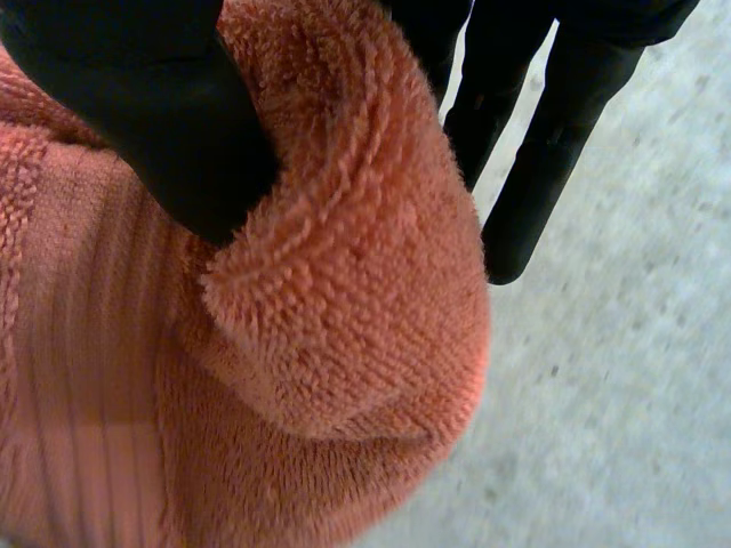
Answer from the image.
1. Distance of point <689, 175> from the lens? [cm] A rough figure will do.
~54 centimeters
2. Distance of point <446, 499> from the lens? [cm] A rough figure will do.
~44 centimeters
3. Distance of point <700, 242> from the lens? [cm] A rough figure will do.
~52 centimeters
